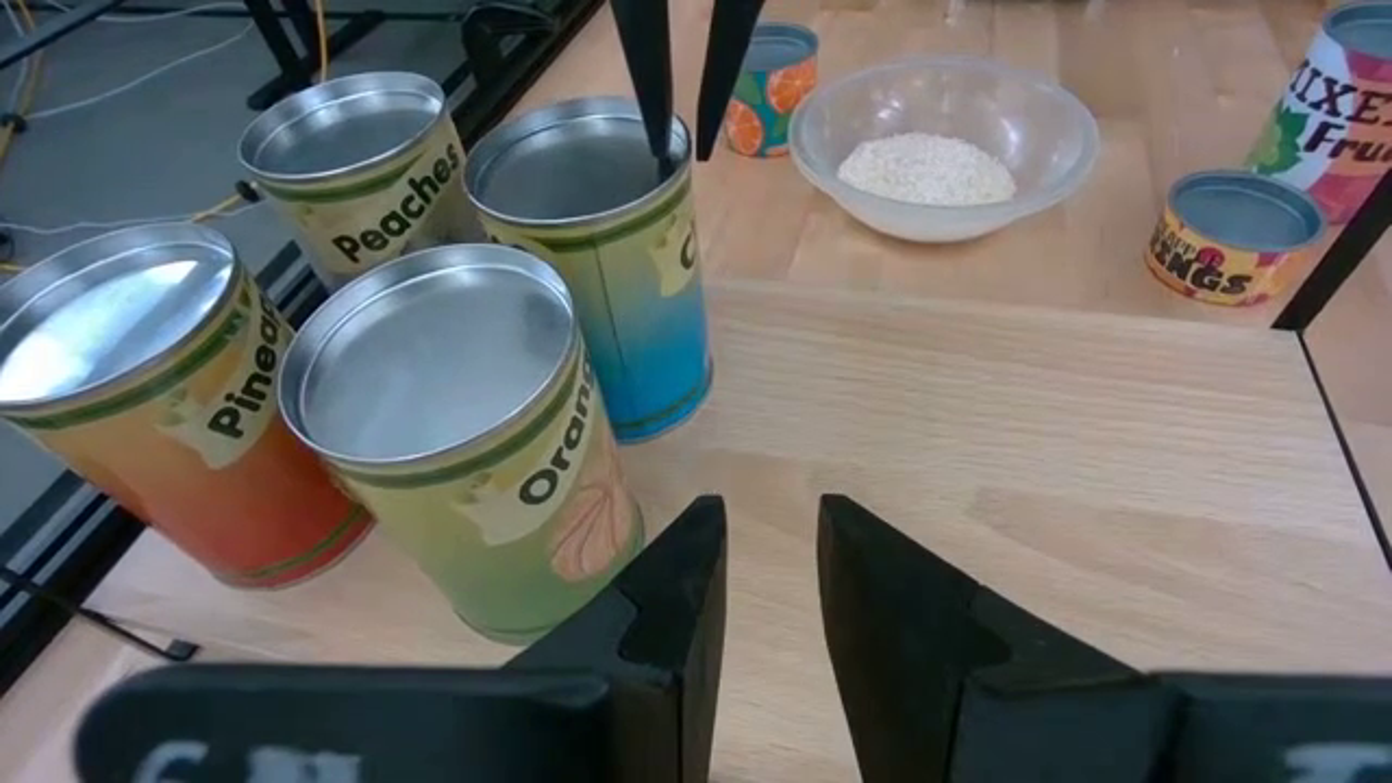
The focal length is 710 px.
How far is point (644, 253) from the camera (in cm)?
20.1
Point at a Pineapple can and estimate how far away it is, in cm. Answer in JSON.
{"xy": [131, 414], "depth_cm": 16.9}
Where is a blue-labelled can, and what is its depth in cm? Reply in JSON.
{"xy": [620, 283], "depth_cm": 20.4}
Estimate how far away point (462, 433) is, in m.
0.142
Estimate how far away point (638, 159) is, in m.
0.208
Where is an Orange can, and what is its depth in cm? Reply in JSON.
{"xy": [470, 444], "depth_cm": 14.0}
